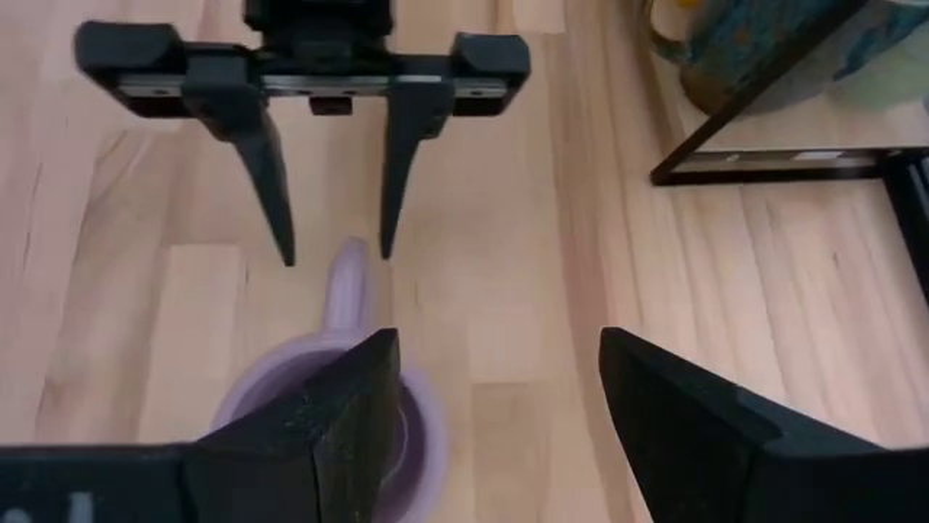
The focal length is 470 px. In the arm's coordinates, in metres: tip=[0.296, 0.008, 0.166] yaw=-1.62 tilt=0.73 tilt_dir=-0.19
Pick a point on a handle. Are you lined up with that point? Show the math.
Handle: at (672, 50)
Where the gripper would land if lowered vertically: (441, 403)
Gap right in the image ≈ 0.126 m
Gap up in the image ≈ 0.198 m
Image right, in the arm's axes = (cos(yaw), sin(yaw)) = (cos(-1.62), sin(-1.62)) = (-0.049, -0.999)
Image up, in the arm's axes = (-sin(yaw), cos(yaw)) = (0.999, -0.049)
Move = gap right × image right + gap up × image up = 0.126 × (-0.049, -0.999) + 0.198 × (0.999, -0.049) = (0.192, -0.136) m
New position = tip + move = (0.296, 0.008) + (0.192, -0.136) = (0.488, -0.128) m
Length of the move = √(0.192² + (-0.136)²) = 0.235 m
Lined up (within 0.02 m)? 0.235 ≥ 0.02, so no
